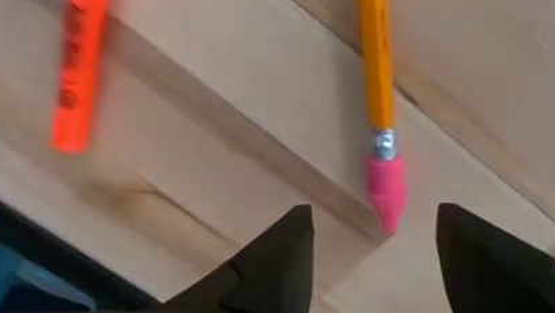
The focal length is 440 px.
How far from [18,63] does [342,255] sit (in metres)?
0.121

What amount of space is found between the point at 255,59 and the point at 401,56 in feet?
0.133

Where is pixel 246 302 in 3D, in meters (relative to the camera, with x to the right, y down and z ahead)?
(-0.004, 0.020, 0.062)

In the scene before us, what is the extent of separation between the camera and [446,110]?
116 mm

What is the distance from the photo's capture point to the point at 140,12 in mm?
128

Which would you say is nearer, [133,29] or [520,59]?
[520,59]

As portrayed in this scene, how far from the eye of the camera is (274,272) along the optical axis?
0.071 meters

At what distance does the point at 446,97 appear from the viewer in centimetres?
11.4

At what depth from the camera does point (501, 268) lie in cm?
6.9

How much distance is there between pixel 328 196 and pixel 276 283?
76mm

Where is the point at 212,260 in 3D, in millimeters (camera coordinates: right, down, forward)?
(-23, 39, 170)

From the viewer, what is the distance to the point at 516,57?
10.3cm

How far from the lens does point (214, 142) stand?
0.143 meters

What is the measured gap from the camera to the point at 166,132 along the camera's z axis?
0.482 ft

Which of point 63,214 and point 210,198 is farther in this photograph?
point 63,214

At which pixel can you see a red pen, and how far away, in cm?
(86, 30), 13.1 cm

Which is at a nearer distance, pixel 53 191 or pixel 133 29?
pixel 133 29

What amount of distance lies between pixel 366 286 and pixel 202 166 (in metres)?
0.071
